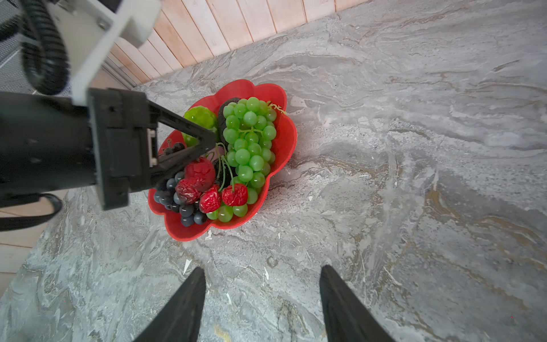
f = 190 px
sensor-to-pixel (420, 170) distance (millimeters):
202
nearer item, pixel (351, 163) vs pixel (175, 76):
pixel (351, 163)
pixel (362, 215) range from camera (millimeters):
207
pixel (373, 57) distance to camera (millimeters):
295
